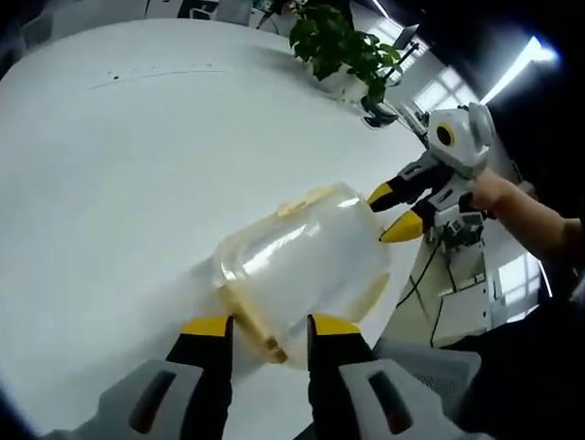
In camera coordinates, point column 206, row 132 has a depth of 0.245 meters.
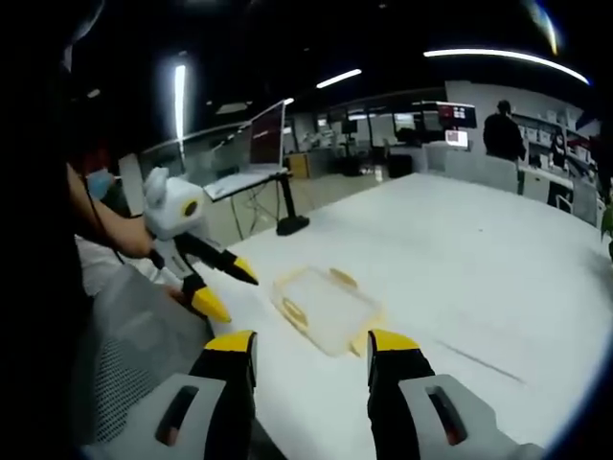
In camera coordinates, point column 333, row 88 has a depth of 4.367 meters.
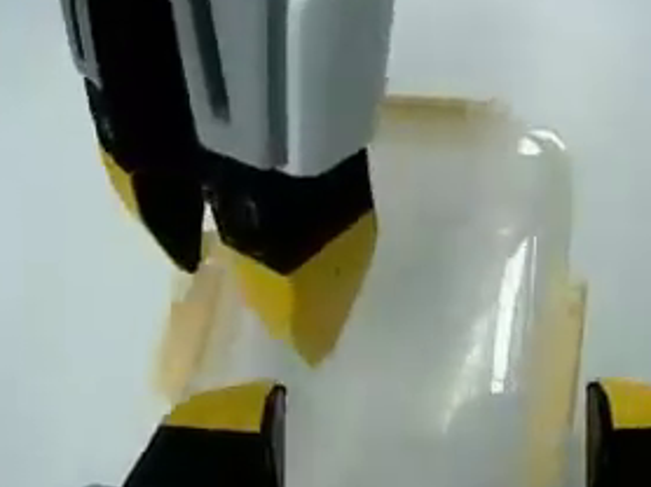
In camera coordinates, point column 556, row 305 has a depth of 0.196 meters.
